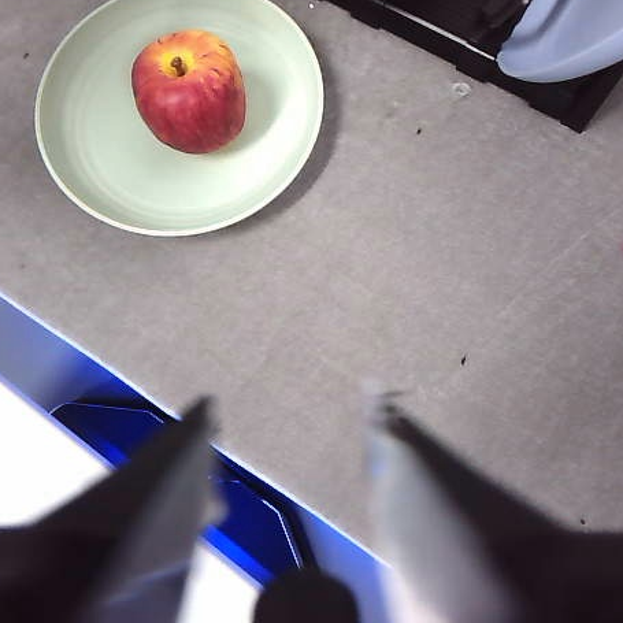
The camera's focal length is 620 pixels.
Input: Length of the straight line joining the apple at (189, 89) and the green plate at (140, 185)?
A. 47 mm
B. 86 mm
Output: B.
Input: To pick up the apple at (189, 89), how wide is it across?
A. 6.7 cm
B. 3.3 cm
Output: A.
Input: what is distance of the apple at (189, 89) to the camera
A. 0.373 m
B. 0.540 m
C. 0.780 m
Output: A.
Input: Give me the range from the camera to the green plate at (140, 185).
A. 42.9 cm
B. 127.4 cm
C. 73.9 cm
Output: A.
